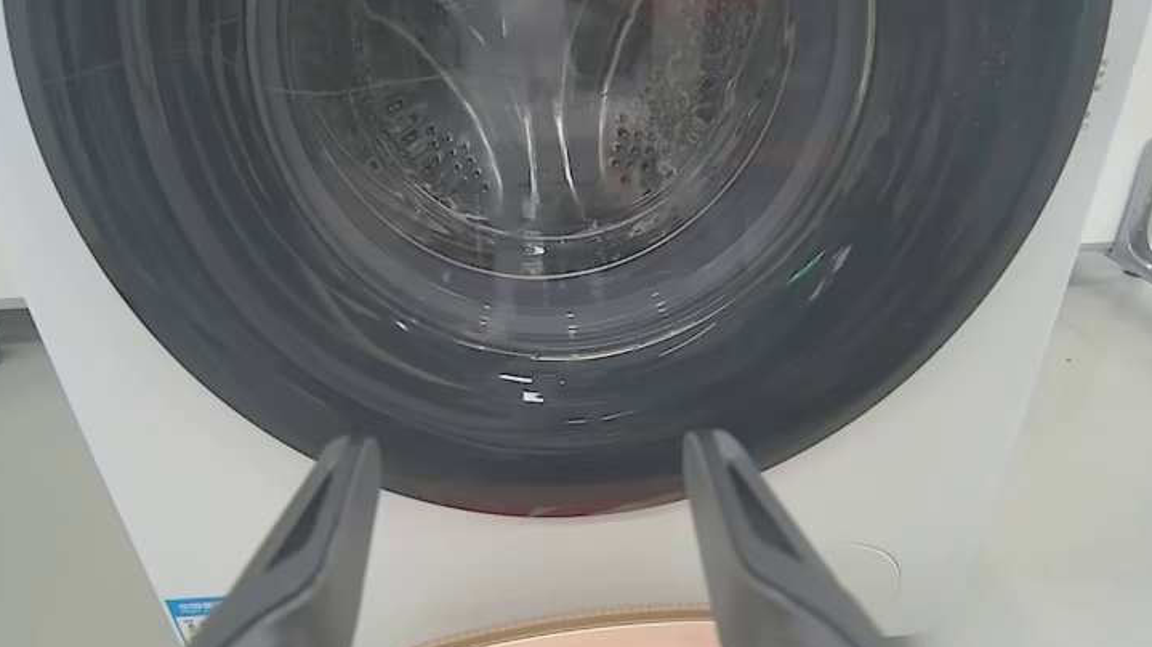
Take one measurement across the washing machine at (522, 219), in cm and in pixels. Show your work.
True size ≈ 55.1 cm
Edge pixels: (2, 219), (1080, 219)
Apparent size = 1080 − 2 = 1078 px
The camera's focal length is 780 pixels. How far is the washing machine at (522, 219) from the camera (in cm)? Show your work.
Depth = focal length × true size / apparent size = 780 × 55.1 / 1078 = 39.9 cm
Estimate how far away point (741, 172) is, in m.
0.411
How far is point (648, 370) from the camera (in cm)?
40.6
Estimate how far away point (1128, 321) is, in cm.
103.5
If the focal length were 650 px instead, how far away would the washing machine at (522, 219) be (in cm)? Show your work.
Depth = focal length × true size / apparent size = 650 × 55.1 / 1078 = 33.2 cm
